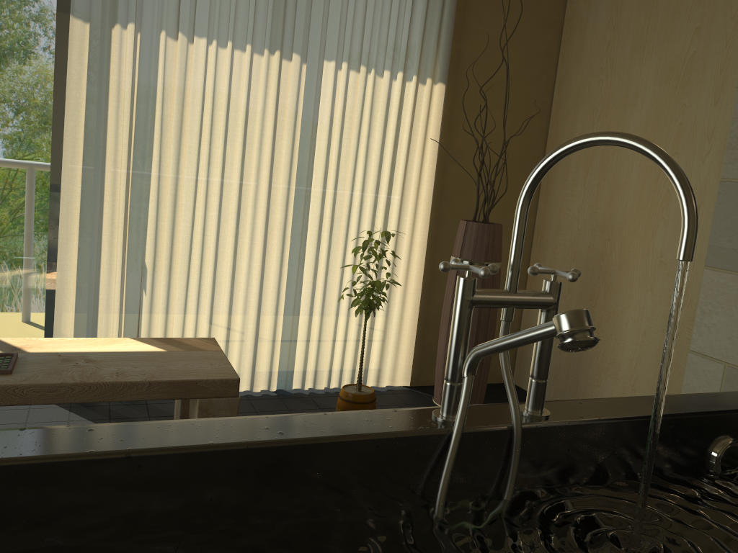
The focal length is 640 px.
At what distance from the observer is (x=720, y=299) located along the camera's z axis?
7.24 feet

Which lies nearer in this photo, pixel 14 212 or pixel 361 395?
pixel 361 395

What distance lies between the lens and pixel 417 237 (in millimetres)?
3339

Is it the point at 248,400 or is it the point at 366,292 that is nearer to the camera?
the point at 366,292

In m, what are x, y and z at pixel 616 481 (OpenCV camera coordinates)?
(0.43, 0.37, 1.11)

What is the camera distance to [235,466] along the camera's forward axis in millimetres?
831

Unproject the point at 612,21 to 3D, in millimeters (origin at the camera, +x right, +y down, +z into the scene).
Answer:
(1208, -1221, 3174)

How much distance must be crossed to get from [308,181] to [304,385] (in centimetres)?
102

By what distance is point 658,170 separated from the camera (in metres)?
2.88

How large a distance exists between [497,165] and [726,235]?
93cm

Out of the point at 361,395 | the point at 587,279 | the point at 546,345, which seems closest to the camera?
the point at 546,345

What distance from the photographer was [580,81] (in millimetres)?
3366

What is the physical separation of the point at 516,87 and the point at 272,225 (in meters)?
1.54

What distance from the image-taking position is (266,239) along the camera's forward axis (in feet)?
9.91

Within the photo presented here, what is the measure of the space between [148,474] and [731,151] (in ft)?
7.10

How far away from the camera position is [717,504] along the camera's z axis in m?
1.06

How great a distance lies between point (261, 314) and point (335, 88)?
113 cm

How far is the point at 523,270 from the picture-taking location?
369 cm

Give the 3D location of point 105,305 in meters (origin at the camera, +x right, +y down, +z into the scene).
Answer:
(-1.15, 0.17, 2.80)

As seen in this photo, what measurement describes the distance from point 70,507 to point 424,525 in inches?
18.1

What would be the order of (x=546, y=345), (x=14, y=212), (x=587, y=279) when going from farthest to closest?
(x=587, y=279) > (x=14, y=212) > (x=546, y=345)

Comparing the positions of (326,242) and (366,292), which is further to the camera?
(326,242)

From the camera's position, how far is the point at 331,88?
304 cm
